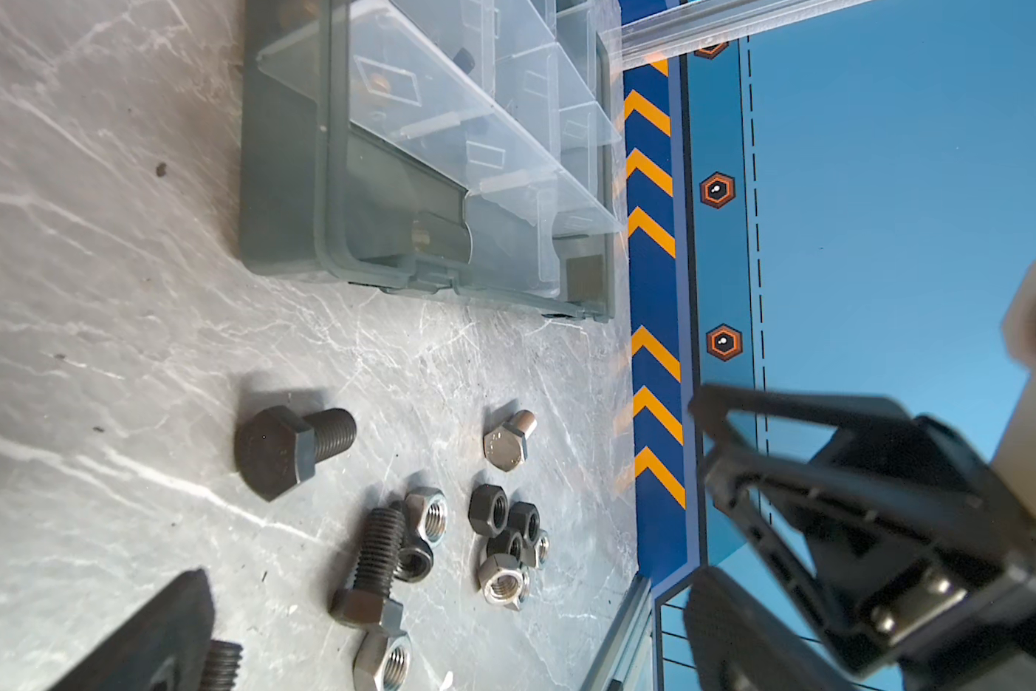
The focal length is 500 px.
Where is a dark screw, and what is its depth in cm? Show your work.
Location: (280, 444)
Edge pixels: (243, 477), (332, 409)
Size in the image = sqrt((332 - 243)^2 + (477 - 409)^2) = 112 px
True size ≈ 3.5 cm
Depth = focal length * true size / size in the image = 500 * 3.5 / 112 = 15.6 cm
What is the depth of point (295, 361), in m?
0.180
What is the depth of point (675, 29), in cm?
68.8
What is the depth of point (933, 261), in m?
0.574
